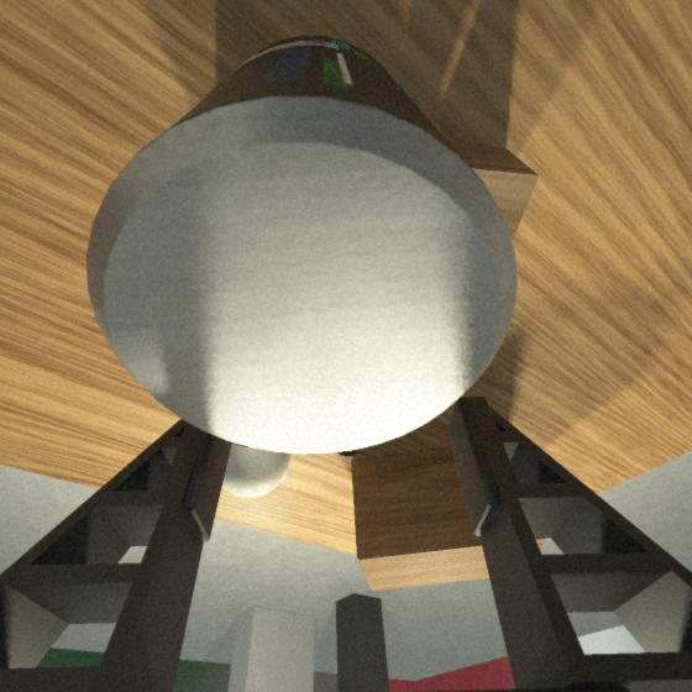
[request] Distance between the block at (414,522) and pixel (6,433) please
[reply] 10.5 inches
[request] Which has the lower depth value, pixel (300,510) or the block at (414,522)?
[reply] the block at (414,522)
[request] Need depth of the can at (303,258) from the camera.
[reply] 2.3 inches
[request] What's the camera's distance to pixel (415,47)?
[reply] 5.1 inches
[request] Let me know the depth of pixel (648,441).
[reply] 11.5 inches
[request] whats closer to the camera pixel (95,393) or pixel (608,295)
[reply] pixel (608,295)
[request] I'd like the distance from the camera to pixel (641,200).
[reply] 6.7 inches
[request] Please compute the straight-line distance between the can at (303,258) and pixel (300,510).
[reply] 12.7 inches
